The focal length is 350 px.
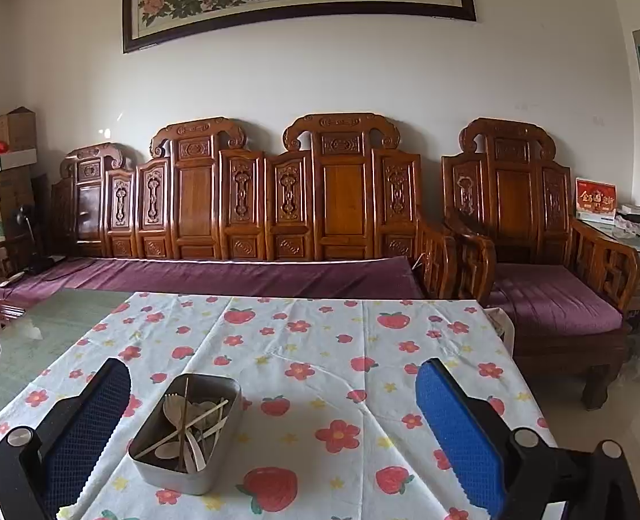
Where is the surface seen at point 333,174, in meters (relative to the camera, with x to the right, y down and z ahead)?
(0.065, -0.373, 1.521)

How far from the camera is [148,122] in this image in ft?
5.22

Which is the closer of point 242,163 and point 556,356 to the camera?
point 556,356

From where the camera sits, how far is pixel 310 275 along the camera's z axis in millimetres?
1380

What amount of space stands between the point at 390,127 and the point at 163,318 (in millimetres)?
1192

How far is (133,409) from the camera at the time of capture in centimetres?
51.9

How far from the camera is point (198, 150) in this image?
1.57 m

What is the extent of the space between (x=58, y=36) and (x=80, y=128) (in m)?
0.73

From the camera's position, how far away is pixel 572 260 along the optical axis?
1.36 m

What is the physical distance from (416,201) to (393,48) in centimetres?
71.1

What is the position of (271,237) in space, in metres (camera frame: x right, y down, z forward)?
(-0.215, -0.103, 1.576)

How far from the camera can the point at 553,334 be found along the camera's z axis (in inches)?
36.46

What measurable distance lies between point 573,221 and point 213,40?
76.25 inches

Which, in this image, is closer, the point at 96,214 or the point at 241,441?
the point at 241,441

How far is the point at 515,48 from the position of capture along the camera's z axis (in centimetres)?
128.4

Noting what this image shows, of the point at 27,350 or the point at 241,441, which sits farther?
the point at 27,350

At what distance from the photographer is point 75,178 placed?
1662 mm

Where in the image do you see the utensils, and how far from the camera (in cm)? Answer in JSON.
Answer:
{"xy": [197, 454], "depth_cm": 42.0}
